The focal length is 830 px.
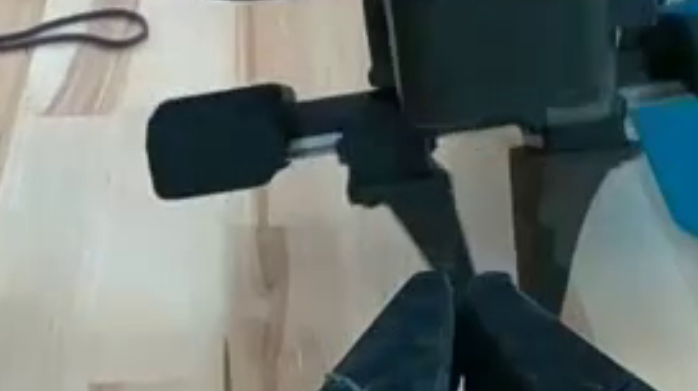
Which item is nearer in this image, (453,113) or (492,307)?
(492,307)

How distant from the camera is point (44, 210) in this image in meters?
0.323

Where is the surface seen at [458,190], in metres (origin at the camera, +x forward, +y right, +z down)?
(0.343, 0.046, -0.002)

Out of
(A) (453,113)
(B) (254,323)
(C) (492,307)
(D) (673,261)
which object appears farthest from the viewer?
(D) (673,261)

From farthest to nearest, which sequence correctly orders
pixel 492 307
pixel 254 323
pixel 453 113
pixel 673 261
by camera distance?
pixel 673 261 > pixel 254 323 > pixel 453 113 > pixel 492 307

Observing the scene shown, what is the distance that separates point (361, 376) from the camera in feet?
0.246

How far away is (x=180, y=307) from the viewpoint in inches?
11.70

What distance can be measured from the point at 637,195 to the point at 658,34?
0.130 metres

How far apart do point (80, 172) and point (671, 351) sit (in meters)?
0.236

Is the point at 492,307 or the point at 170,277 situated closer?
the point at 492,307

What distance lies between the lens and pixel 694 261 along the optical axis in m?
0.324

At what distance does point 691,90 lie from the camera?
226mm

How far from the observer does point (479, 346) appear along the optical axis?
3.47 inches

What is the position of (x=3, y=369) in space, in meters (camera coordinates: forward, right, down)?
(0.278, -0.112, 0.056)

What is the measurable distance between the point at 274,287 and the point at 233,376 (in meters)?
0.038

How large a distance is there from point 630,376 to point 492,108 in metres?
0.127

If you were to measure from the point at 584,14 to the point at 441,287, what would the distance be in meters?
0.099

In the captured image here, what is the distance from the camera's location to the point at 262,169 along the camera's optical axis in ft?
0.735

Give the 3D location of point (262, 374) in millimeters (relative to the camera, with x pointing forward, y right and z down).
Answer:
(281, -28, 59)

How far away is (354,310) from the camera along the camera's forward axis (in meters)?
0.300

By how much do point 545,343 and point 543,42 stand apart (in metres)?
0.112

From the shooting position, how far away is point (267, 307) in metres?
0.299
